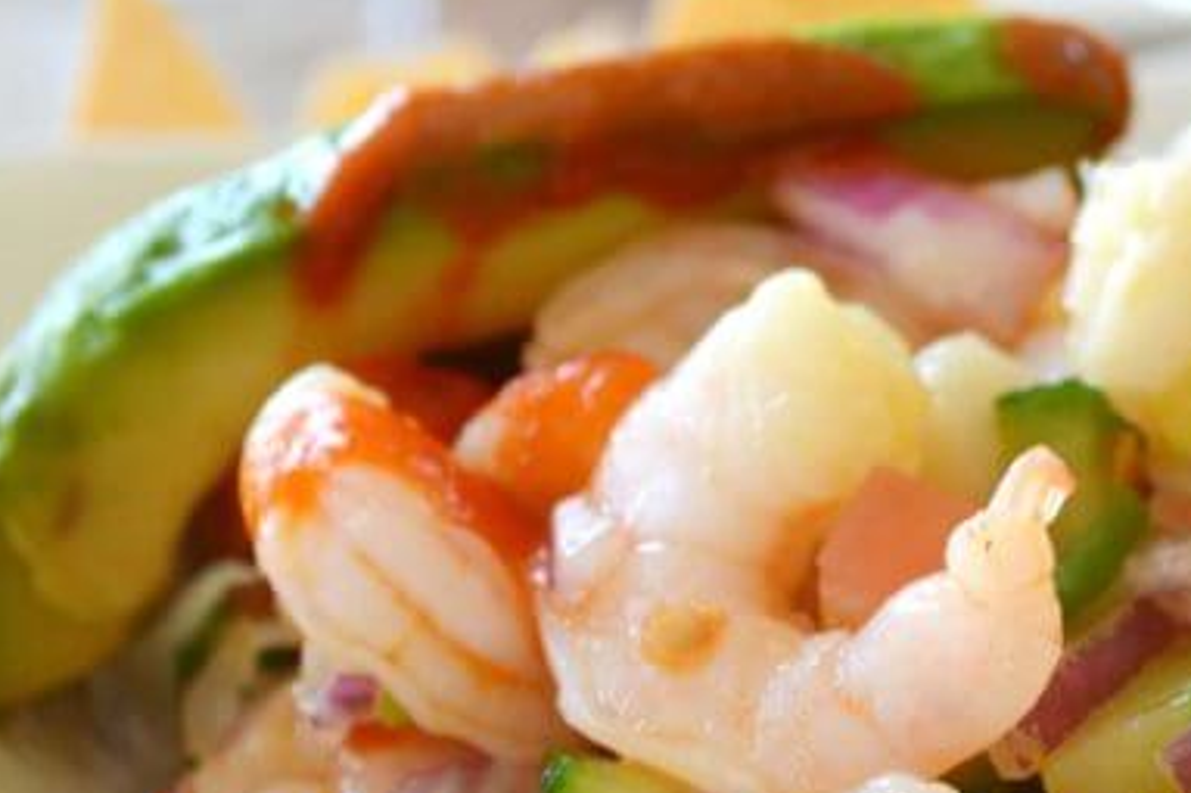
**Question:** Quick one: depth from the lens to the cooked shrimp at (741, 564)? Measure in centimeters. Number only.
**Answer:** 39.3

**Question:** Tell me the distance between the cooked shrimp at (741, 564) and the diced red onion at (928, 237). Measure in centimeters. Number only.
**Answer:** 4.1

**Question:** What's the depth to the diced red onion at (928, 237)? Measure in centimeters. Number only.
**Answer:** 42.4

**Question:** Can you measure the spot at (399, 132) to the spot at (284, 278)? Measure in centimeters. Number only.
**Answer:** 1.4

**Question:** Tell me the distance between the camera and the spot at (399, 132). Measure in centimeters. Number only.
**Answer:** 41.6

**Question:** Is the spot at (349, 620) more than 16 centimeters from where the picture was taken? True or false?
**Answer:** True

